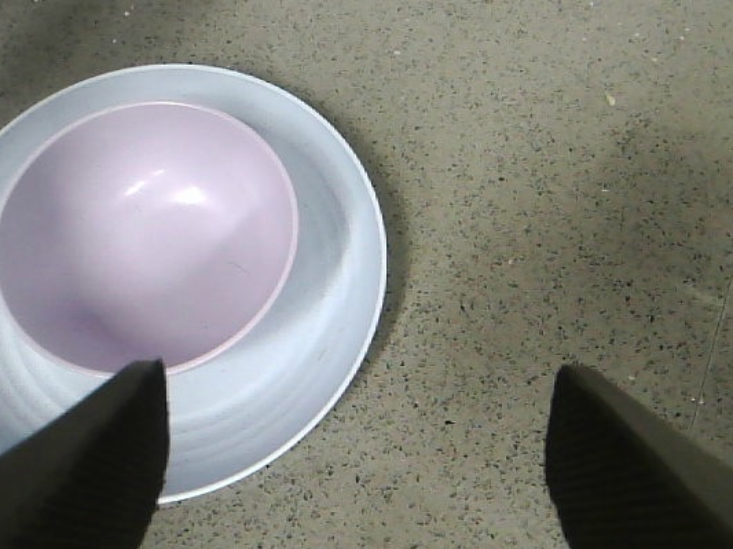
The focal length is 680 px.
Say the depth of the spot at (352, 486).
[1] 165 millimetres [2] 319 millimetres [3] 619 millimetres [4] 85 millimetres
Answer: 2
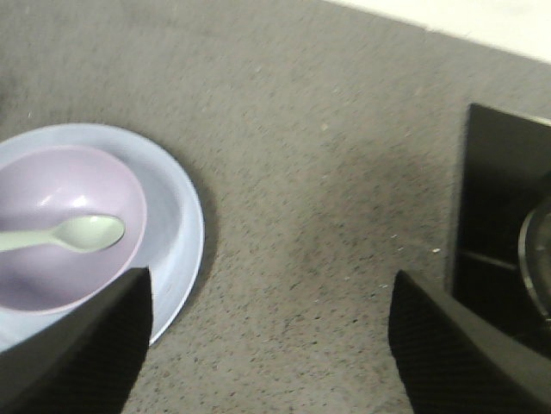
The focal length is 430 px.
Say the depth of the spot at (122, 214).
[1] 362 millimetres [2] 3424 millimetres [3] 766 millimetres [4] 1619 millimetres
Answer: 1
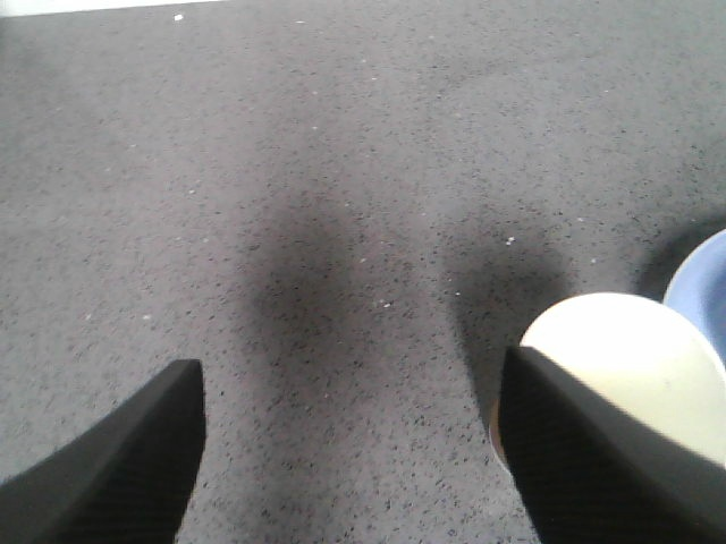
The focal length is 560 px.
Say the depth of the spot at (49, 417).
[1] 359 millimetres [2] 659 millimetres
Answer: 1
